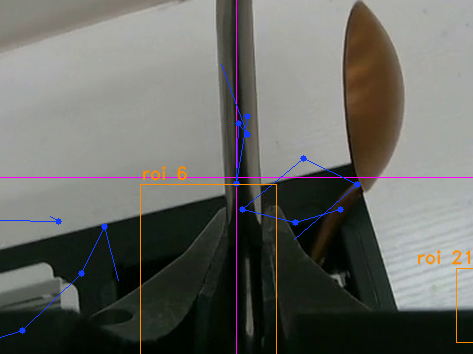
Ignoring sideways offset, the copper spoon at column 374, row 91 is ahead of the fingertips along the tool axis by 11 millimeters.
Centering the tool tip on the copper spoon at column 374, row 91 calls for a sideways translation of 31 millimeters right.
